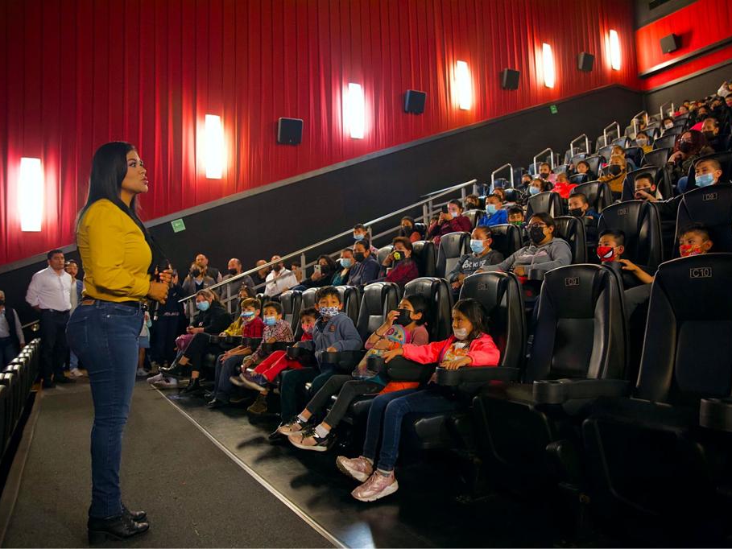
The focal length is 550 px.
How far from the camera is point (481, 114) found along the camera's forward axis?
35.7ft

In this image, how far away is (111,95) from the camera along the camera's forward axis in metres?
7.56

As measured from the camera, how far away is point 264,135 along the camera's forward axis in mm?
8564

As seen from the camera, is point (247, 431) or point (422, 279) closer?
point (422, 279)

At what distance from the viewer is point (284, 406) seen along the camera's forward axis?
129 inches

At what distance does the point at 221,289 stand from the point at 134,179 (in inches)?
232

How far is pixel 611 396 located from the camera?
1.67 meters

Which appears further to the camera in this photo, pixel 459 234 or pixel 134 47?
pixel 134 47

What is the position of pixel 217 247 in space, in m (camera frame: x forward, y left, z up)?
(8.22, 2.20, 0.40)

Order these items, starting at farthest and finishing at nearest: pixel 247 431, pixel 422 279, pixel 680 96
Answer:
pixel 680 96 > pixel 247 431 > pixel 422 279

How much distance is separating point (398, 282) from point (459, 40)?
26.2 feet

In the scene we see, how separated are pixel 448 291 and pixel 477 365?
2.18 feet

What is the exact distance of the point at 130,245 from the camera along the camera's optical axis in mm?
1901

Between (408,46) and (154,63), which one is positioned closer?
(154,63)

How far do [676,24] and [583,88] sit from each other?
9.38ft

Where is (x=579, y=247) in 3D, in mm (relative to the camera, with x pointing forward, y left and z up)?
(3548, -1384, 175)

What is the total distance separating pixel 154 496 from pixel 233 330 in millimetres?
2924

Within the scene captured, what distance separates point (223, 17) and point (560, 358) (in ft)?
26.4

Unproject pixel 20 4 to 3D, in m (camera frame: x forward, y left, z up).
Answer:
(7.06, 4.35, 3.40)

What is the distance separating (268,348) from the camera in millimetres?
3899

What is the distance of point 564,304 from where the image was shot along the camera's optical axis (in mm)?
2148

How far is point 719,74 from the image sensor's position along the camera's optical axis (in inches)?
479

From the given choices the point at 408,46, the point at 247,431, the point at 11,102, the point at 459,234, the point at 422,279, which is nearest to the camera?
the point at 422,279
